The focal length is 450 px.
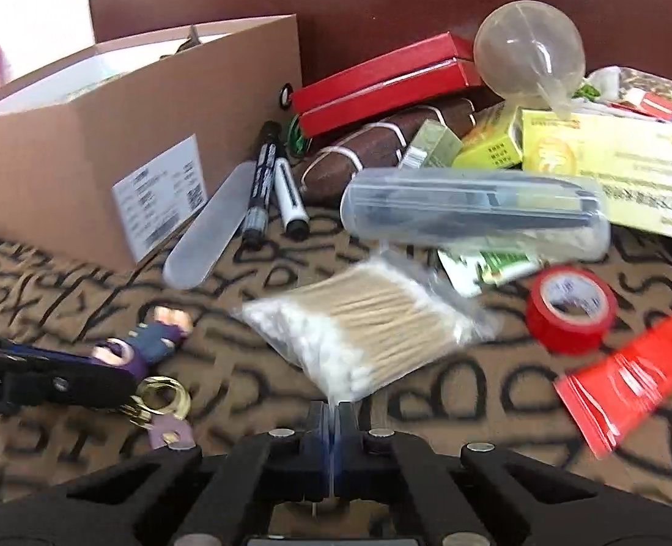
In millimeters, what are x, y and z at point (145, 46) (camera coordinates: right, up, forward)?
(-223, 270, 460)

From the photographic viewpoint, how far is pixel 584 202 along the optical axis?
21.5 cm

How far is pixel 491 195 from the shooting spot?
240mm

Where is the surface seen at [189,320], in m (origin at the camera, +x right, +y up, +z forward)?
(-0.080, -0.025, 0.240)

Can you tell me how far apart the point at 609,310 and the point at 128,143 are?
0.921ft

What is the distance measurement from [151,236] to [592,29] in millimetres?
381

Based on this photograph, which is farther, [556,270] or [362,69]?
[362,69]

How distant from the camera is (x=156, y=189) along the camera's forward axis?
0.278 metres

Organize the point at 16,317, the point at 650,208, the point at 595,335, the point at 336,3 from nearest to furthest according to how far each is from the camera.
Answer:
the point at 595,335
the point at 650,208
the point at 16,317
the point at 336,3

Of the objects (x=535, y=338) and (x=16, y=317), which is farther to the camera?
(x=16, y=317)

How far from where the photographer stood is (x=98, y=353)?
190 mm

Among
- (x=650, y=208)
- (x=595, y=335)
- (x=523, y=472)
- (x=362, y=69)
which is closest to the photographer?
(x=523, y=472)

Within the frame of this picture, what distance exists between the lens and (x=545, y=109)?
28.5 centimetres

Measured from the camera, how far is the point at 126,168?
0.817ft

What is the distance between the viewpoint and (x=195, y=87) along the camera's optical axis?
289 millimetres

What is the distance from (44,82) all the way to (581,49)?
554 millimetres

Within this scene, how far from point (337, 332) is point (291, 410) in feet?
0.135

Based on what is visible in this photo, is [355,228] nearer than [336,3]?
Yes

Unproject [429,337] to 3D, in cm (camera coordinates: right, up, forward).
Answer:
(4.4, -3.0, 21.0)

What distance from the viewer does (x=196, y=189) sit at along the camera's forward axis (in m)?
0.317

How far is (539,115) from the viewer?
27.0cm

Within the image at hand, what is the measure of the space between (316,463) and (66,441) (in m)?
0.157

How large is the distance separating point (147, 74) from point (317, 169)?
0.131m
